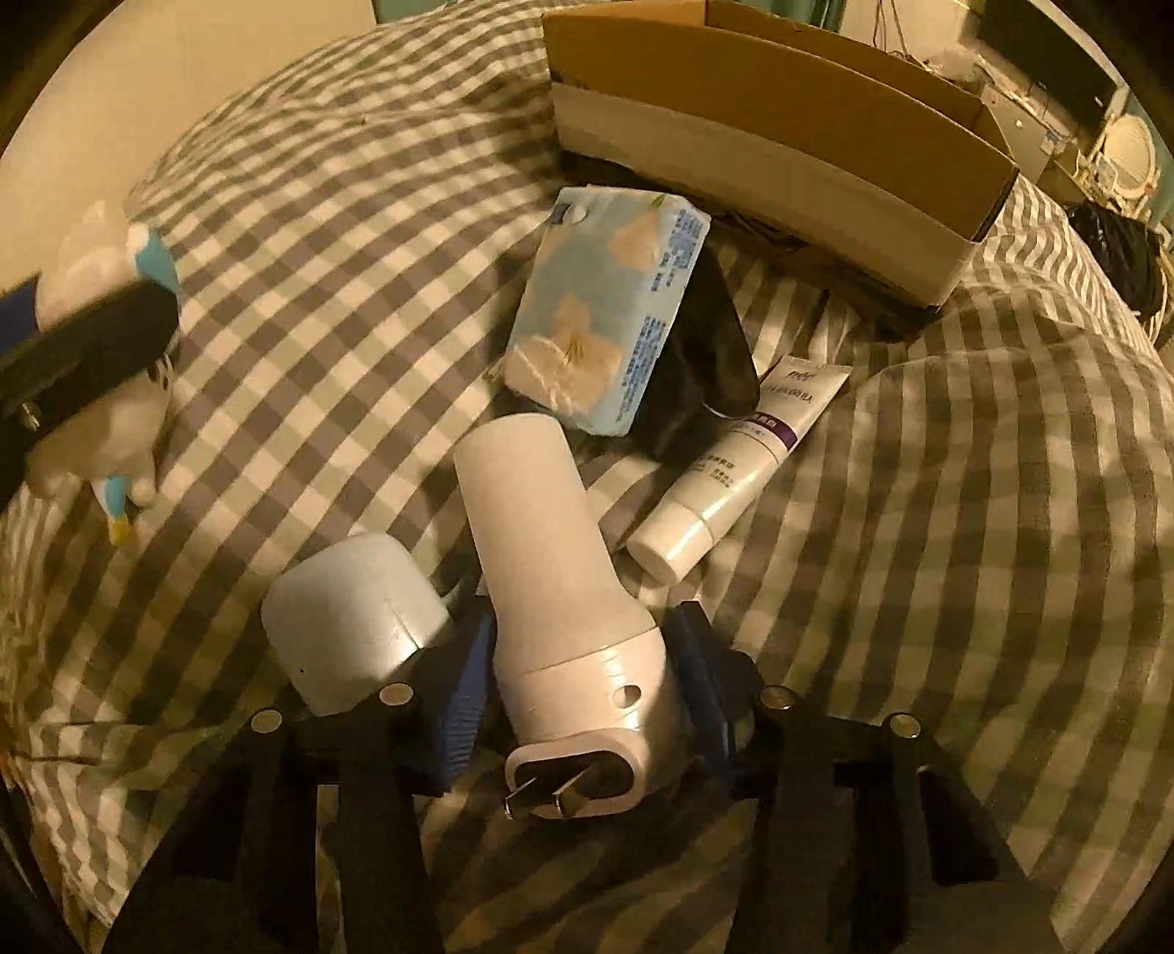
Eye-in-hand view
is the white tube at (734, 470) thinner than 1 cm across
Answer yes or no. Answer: no
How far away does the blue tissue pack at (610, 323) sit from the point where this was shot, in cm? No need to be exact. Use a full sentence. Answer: The range from the camera to the blue tissue pack at (610, 323) is 12 cm.
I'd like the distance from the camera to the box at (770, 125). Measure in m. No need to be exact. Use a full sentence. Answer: Relative to the camera, the box at (770, 125) sits at a depth of 0.12 m.
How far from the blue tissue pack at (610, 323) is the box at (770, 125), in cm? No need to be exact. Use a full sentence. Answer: From the box at (770, 125) to the blue tissue pack at (610, 323) it is 12 cm.
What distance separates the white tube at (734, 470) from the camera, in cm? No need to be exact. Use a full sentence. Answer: Seen from the camera, the white tube at (734, 470) lies at a depth of 13 cm.
